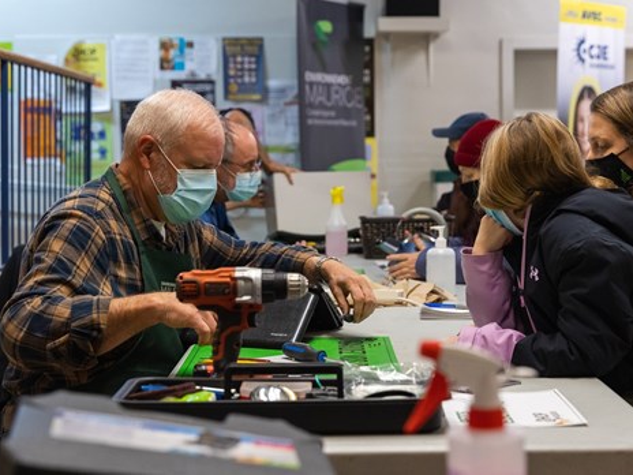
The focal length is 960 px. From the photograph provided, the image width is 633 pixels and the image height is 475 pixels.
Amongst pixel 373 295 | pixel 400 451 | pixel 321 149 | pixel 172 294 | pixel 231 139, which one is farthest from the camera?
pixel 321 149

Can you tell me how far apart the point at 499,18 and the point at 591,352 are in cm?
517

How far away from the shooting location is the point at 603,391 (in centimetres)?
159

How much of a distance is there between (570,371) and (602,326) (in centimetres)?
10

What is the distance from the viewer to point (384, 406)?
1.29 meters

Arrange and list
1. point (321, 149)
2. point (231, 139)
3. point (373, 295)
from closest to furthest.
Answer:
point (373, 295), point (231, 139), point (321, 149)

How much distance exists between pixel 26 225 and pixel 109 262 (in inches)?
111

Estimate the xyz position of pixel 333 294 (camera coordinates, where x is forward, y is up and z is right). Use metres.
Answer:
(2.26, -0.13, 0.04)

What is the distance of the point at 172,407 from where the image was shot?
4.17 ft

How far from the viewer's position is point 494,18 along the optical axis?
649cm

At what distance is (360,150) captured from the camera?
20.4 ft

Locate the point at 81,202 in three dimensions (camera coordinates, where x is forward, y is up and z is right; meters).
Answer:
(2.02, 0.07, -0.49)

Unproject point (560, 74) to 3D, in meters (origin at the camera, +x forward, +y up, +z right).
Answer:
(5.67, 0.97, 1.45)

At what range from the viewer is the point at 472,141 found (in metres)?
3.83

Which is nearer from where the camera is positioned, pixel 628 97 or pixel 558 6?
pixel 628 97

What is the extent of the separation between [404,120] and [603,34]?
4.68 ft

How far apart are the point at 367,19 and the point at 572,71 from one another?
1457 mm

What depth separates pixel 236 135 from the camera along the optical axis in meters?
3.76

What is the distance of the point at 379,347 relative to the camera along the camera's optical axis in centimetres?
208

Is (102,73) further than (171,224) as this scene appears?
Yes

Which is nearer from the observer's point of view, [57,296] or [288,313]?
[57,296]

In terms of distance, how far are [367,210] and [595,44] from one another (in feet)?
6.26

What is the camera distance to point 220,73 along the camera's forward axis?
6318mm
